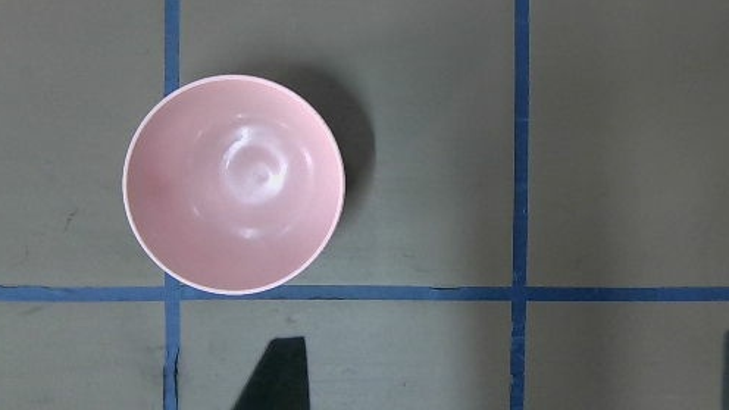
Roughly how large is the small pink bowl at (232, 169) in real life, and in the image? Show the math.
Real span ≈ 13.4 cm
Opposite edges: (141, 123), (323, 244)
Apparent span = √((323 - 141)² + (244 - 123)²) = 219 px
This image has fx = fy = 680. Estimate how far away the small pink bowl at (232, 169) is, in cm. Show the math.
Depth = focal length · real span / apparent span = 680 · 13.4 / 219 = 41.6 cm
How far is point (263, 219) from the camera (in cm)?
46.1
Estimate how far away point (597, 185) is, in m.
0.476
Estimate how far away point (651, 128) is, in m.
0.476
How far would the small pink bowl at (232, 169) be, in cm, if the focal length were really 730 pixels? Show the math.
Depth = focal length · real span / apparent span = 730 · 13.4 / 219 = 44.7 cm
